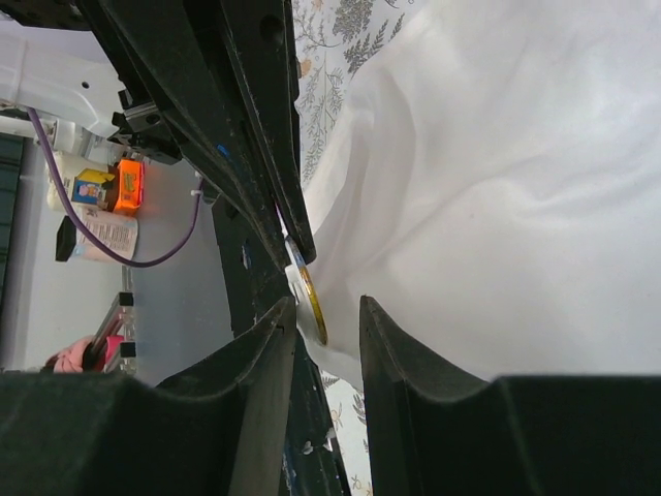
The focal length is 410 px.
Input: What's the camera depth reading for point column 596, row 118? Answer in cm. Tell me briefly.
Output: Roughly 20.4 cm from the viewpoint.
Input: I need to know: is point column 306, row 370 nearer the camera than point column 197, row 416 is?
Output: no
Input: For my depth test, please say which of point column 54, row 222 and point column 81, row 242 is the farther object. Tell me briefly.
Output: It's point column 54, row 222.
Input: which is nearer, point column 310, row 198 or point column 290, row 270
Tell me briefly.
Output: It's point column 290, row 270.
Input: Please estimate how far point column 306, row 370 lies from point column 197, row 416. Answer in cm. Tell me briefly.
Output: That's roughly 33.3 cm.
